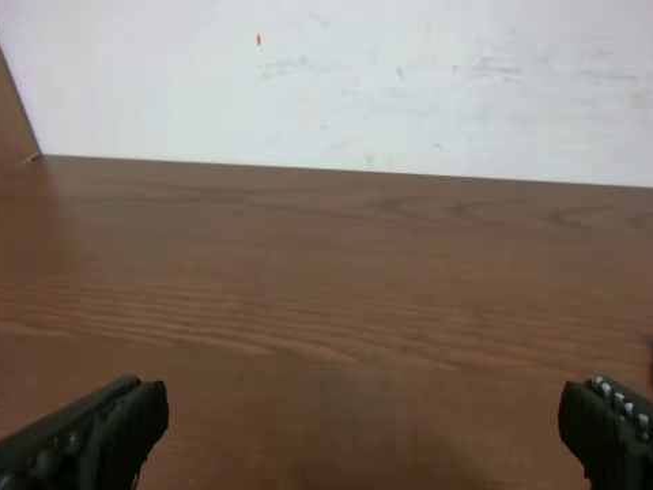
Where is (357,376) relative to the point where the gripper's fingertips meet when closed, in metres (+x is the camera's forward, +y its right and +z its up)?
(0.216, 0.014, -0.059)

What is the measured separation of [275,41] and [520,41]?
0.295 m

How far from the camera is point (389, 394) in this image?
29.6 cm

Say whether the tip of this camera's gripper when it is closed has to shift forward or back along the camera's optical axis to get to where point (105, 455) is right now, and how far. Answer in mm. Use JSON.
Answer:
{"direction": "back", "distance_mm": 19}

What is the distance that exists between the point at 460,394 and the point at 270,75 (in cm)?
45.7

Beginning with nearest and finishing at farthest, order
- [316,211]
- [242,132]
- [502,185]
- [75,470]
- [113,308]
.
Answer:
[75,470] < [113,308] < [316,211] < [502,185] < [242,132]

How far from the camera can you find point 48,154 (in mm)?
699

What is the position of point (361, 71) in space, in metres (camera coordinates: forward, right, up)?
(0.551, 0.044, 0.217)

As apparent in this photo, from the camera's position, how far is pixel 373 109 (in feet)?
1.876

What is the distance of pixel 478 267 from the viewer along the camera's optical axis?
0.416m

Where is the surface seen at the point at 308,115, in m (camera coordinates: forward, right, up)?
(0.593, -0.023, 0.173)

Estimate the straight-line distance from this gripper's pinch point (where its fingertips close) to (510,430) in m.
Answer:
0.220

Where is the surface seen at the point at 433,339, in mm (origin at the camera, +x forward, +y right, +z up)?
(337, 83, -73)

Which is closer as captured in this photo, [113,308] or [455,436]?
[455,436]

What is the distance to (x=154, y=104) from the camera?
0.626 m

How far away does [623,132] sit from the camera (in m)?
0.527

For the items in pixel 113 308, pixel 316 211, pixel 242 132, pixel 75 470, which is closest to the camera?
pixel 75 470

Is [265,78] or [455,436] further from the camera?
[265,78]

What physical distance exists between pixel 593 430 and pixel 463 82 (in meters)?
0.527

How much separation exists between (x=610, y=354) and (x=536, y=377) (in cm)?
6.8

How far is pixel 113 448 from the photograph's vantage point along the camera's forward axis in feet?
0.257

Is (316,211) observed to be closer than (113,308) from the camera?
No

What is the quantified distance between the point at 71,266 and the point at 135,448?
1.350 feet

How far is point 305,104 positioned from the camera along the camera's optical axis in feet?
1.923

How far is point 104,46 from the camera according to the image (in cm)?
59.8

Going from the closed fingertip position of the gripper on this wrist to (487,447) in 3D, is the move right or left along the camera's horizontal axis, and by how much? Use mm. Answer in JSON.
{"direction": "right", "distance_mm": 90}
